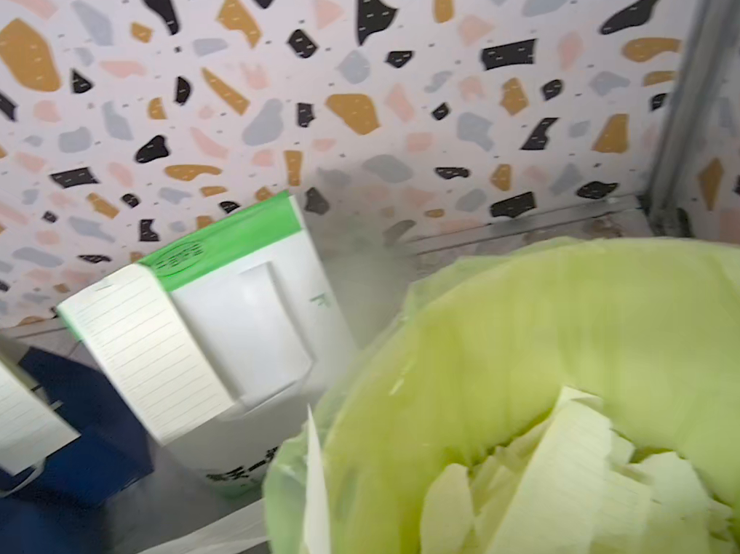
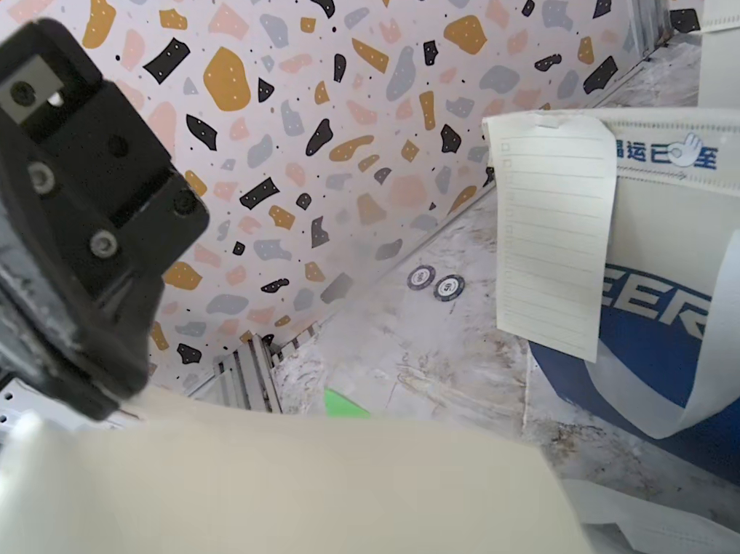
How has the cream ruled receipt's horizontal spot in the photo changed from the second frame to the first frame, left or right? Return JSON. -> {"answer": "left"}
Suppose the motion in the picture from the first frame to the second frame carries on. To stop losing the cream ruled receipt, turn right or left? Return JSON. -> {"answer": "right"}
